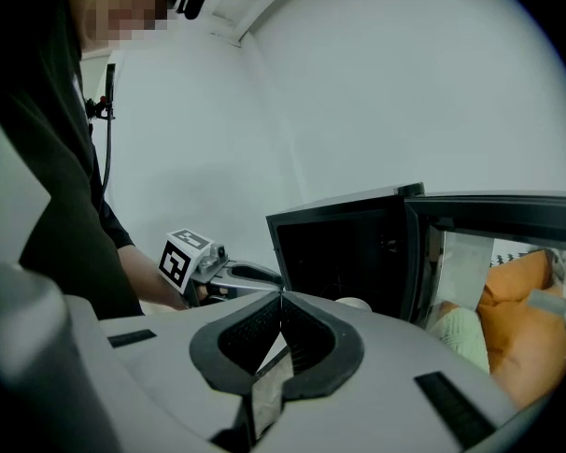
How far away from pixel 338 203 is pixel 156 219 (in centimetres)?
66.5

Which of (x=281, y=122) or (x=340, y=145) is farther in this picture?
(x=281, y=122)

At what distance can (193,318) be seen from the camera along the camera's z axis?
5.9cm

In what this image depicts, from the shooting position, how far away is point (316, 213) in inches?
12.26

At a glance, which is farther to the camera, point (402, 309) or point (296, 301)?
point (402, 309)

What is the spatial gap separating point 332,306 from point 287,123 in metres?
1.08

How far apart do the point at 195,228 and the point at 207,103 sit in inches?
29.60

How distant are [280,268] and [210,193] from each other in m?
0.49

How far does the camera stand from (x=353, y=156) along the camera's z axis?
651 mm

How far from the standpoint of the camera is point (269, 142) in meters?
0.88

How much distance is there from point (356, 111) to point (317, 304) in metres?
0.88

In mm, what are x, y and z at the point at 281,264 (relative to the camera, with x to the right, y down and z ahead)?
(-4, 125, 450)

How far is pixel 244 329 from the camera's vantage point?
66 millimetres

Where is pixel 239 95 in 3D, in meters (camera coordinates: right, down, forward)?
(-0.305, -0.929, 0.760)

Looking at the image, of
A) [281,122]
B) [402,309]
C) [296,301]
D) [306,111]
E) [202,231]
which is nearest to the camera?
[296,301]

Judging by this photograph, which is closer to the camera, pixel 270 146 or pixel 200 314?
pixel 200 314

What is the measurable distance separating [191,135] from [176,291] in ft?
2.42

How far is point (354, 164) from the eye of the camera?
0.66 m

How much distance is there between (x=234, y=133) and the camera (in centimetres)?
73.0

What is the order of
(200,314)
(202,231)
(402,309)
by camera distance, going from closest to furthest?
(200,314)
(402,309)
(202,231)

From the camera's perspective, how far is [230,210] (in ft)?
2.26

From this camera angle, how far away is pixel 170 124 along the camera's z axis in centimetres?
49.4

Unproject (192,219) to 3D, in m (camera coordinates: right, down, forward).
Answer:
(-0.404, -0.033, 0.569)
